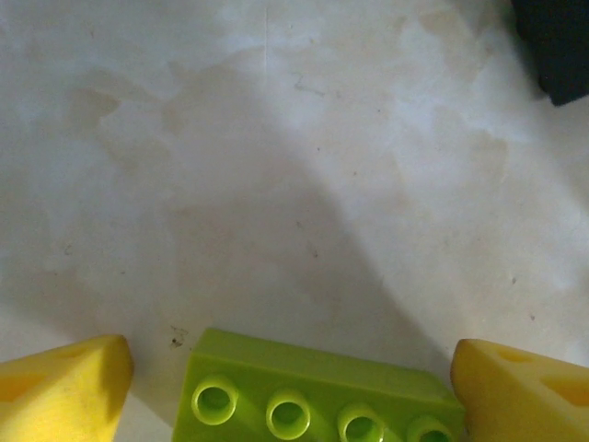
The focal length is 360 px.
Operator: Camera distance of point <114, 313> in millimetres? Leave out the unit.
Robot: 98
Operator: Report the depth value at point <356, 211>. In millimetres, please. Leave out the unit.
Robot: 99
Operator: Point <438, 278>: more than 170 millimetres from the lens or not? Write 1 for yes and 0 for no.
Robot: 0
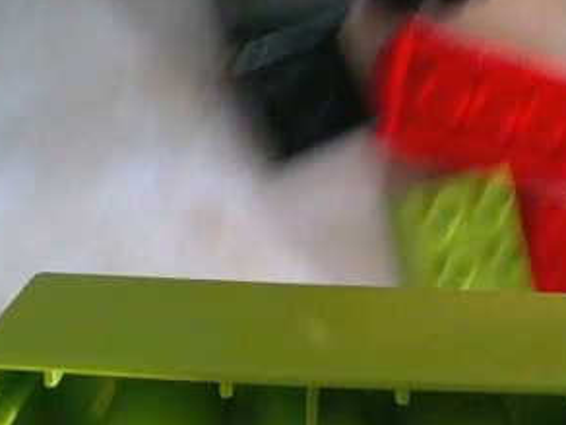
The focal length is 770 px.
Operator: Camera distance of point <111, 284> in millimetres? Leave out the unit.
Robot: 83
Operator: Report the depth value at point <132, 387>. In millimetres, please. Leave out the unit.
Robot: 78
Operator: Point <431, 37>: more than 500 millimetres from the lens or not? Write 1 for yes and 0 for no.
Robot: 0
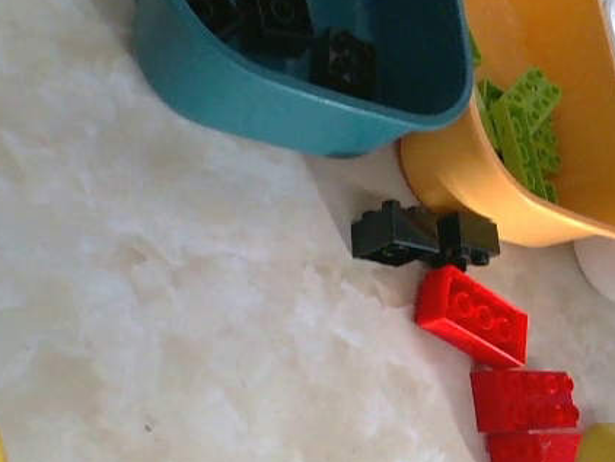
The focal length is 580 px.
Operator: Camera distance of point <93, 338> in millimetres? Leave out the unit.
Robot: 211
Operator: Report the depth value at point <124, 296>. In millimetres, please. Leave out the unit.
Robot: 223
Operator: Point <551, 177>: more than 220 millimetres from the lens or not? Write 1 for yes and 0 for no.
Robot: 1
